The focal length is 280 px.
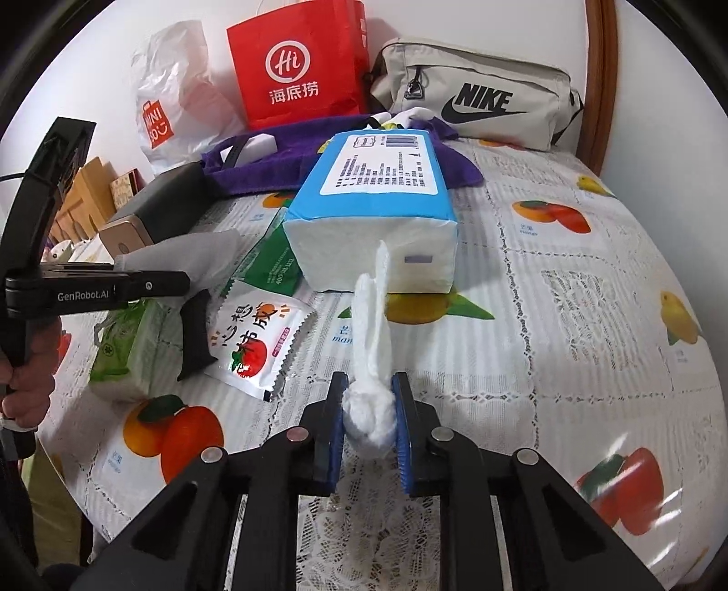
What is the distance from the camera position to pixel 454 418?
0.377 feet

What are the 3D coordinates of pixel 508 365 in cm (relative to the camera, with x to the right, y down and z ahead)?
(7.1, 2.9, 12.9)

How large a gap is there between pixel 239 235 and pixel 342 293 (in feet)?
0.406

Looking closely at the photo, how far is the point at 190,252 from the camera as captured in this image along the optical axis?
172 millimetres

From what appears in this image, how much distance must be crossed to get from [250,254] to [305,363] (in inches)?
4.45

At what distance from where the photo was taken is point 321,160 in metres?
0.178

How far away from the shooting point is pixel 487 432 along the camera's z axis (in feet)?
0.356

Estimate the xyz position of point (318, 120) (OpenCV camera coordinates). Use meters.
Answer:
(-0.085, -0.314, 0.382)

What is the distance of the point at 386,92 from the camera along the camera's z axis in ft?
1.230

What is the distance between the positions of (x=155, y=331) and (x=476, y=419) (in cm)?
19.9

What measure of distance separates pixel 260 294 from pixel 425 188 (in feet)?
0.392

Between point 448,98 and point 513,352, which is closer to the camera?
point 513,352

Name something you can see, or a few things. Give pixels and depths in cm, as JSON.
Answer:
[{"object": "blue tissue pack", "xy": [377, 199], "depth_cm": 13.5}, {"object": "tabletop", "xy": [568, 291], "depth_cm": 15.6}, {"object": "twisted white tissue wad", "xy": [369, 414], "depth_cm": 9.8}, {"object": "green tissue packet", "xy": [132, 350], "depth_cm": 12.4}]

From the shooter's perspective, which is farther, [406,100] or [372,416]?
[406,100]

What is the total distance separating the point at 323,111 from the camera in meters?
0.395

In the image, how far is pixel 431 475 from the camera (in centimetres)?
6.3

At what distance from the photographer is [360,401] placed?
0.102 metres

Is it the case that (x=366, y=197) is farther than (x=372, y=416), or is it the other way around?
(x=366, y=197)
